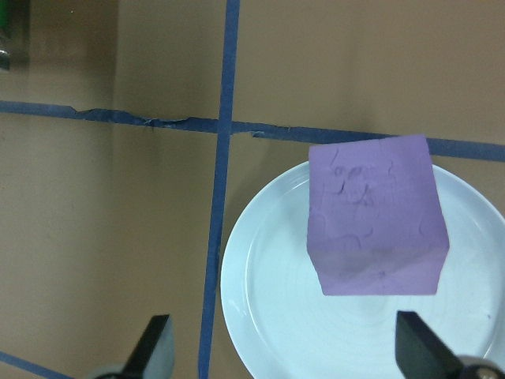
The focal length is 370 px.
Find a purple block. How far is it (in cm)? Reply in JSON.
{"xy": [377, 238], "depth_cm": 16.4}
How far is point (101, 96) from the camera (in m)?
0.292
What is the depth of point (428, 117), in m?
0.223
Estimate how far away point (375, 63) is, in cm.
22.9
